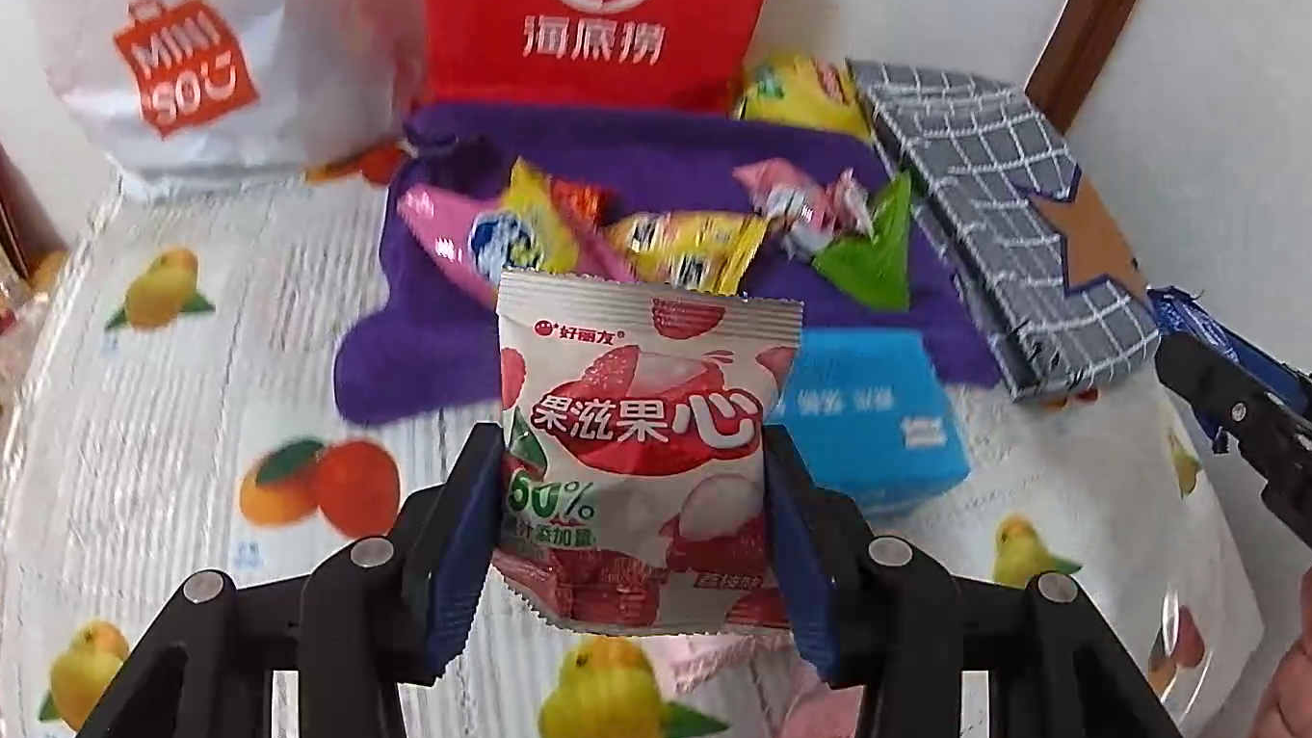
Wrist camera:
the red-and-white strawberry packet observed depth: 4.4 in.
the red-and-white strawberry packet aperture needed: 1.9 in.
